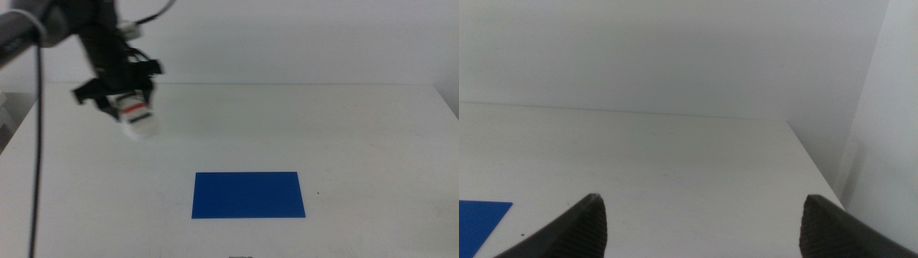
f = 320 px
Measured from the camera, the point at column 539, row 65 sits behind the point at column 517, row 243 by 30.7 centimeters.
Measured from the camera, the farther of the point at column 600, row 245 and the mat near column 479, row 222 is the mat near column 479, row 222.
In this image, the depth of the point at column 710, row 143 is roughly 56.6 centimeters.
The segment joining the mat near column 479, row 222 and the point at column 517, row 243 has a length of 6.0 centimeters.
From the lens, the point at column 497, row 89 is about 66.2 centimeters away.
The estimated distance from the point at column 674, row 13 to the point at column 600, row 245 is 54.4 centimeters.
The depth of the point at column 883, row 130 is 57.1 centimeters.
